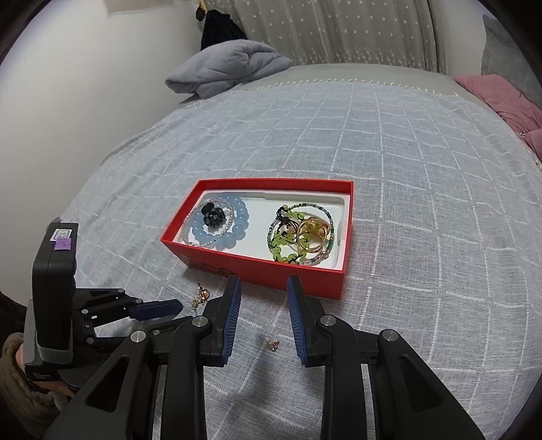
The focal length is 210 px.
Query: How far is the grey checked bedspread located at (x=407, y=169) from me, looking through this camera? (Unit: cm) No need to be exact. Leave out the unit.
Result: 25
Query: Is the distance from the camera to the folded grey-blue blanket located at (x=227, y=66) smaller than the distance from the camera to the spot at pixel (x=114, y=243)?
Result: No.
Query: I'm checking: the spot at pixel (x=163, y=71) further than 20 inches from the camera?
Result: Yes.
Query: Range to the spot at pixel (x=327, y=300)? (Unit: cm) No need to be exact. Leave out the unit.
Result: 18
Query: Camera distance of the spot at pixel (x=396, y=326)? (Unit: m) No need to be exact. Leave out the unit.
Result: 0.14
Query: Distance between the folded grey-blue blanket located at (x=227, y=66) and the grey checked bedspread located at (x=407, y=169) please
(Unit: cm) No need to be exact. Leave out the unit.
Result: 95
